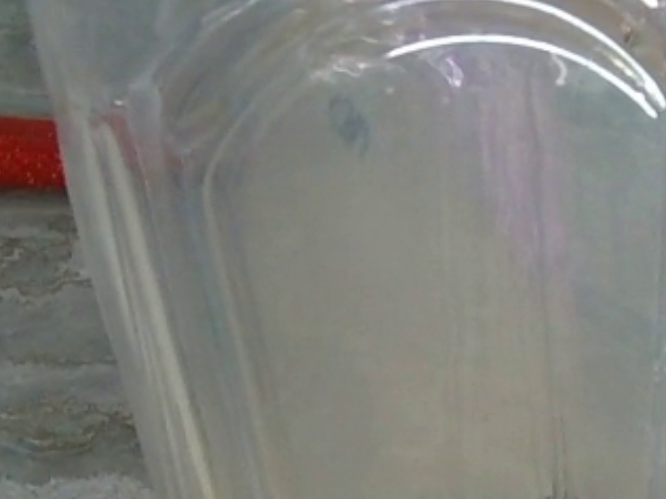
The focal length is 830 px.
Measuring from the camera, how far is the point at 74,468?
1.310ft

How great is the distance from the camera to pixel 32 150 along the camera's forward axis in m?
0.488

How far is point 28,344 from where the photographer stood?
0.439 m

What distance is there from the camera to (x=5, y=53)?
59.7 cm

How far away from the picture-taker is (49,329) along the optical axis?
1.477ft

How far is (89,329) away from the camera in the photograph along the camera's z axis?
45.9cm
